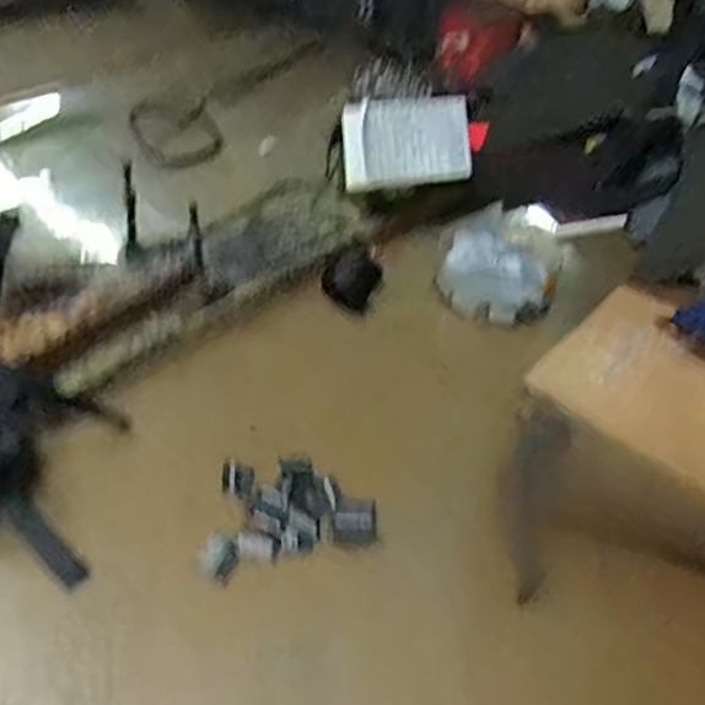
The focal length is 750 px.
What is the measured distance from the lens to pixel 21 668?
36.3cm

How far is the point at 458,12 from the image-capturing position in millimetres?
960

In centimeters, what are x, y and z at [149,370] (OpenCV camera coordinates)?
(-13.9, 1.2, 51.6)

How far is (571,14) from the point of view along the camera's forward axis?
84.1 centimetres

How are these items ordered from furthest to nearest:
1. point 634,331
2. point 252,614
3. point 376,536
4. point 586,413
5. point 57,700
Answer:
point 634,331
point 586,413
point 376,536
point 252,614
point 57,700

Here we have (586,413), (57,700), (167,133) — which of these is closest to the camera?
(57,700)

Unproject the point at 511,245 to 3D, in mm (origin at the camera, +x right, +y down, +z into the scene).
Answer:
(136, -92, 645)

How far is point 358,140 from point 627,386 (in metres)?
0.28

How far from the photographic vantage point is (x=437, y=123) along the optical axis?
62.8cm

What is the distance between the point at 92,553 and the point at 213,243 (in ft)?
0.97

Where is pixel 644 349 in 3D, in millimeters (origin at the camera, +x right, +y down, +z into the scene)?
(219, -2, 568)

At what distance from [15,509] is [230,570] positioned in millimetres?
128

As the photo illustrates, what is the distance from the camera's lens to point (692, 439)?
0.47 meters

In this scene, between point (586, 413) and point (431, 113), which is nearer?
point (586, 413)

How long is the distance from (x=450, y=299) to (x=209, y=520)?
0.28 m

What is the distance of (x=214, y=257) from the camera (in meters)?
0.60

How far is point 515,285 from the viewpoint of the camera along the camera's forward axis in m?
0.60

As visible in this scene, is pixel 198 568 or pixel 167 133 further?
pixel 167 133

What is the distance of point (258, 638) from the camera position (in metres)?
0.38

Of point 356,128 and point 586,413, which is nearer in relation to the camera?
point 586,413

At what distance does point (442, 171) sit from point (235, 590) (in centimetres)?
38.3

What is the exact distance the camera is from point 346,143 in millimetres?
617

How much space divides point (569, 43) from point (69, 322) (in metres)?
0.64
